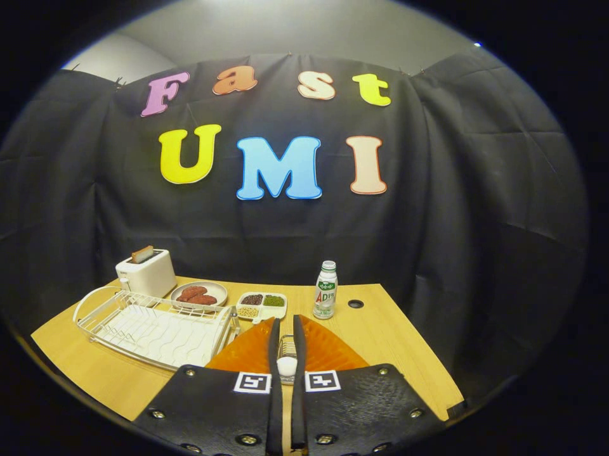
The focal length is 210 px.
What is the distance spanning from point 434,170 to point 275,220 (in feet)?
2.492

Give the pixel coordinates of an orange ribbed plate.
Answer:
[328, 351]

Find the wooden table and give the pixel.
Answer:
(86, 371)

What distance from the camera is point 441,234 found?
754 mm

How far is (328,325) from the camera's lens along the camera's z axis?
52.9 centimetres

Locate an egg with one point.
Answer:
[286,365]

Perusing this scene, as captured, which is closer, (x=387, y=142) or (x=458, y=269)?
(x=458, y=269)

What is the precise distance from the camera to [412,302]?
0.840m

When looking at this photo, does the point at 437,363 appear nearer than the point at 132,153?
Yes

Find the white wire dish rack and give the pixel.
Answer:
(152,330)

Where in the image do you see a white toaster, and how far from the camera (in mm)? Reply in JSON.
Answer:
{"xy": [145, 273], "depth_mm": 483}

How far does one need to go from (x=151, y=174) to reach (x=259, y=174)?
19.93 inches

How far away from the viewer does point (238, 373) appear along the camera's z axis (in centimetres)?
6.0

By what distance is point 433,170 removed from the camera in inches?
30.40

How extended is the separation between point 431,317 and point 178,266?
119.2cm

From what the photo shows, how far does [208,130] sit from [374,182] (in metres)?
0.759

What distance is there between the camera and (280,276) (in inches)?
34.82

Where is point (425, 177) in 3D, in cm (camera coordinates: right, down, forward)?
(55.1, -26.7, 79.9)

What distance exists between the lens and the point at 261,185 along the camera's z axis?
2.658 feet

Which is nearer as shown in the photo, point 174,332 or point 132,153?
point 174,332

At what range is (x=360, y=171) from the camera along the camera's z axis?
82.7 cm

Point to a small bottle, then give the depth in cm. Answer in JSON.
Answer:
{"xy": [325, 291], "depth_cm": 53.2}

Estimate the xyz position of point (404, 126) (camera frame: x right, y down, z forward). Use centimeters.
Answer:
(47.8, -54.8, 78.7)
